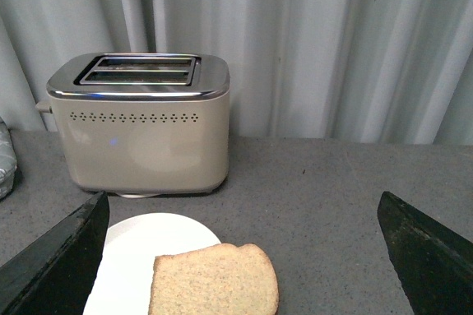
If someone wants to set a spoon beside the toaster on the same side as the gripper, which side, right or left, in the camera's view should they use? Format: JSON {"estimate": "right"}
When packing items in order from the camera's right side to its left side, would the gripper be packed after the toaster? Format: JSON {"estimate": "no"}
